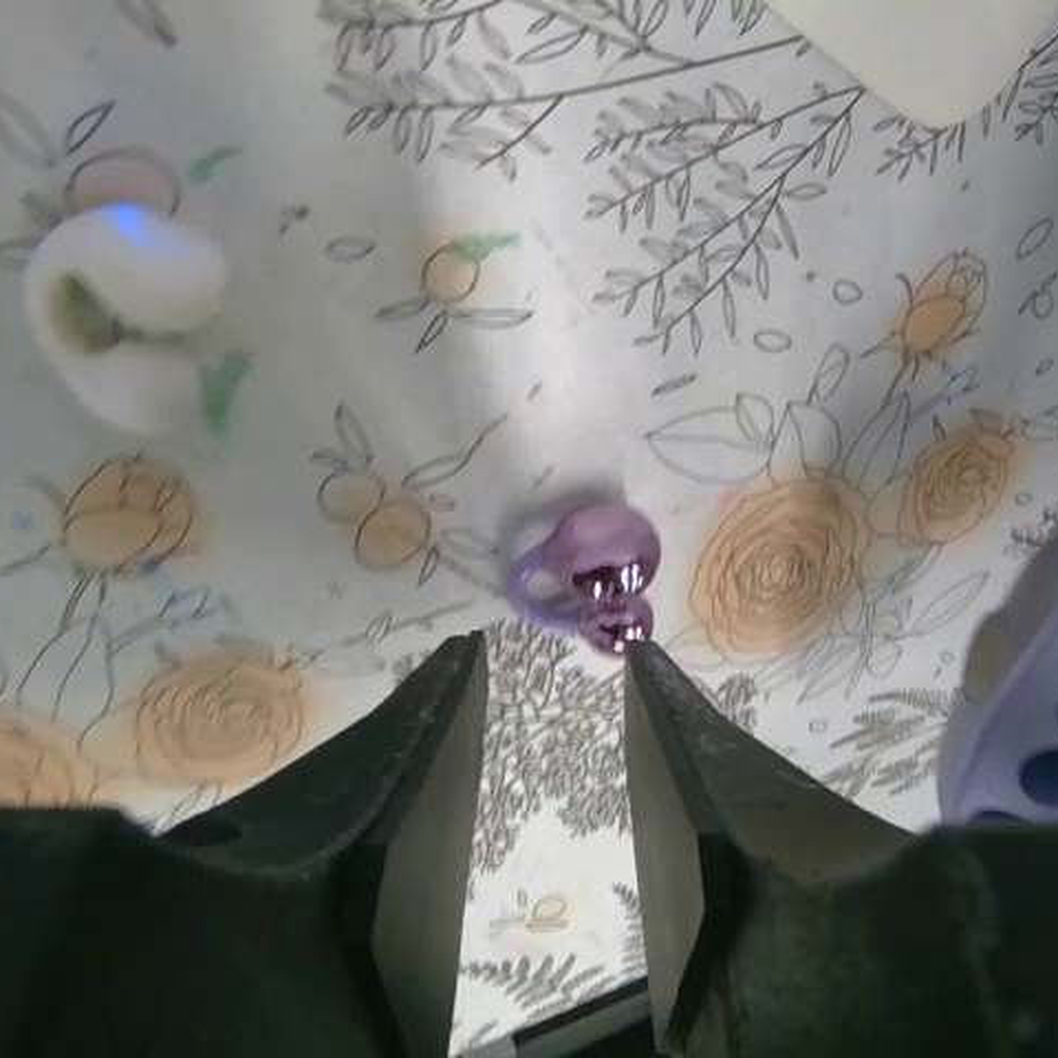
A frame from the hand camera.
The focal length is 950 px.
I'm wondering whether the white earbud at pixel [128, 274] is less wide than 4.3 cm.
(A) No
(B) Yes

B

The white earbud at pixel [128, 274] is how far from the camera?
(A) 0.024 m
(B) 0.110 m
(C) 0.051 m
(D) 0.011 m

B

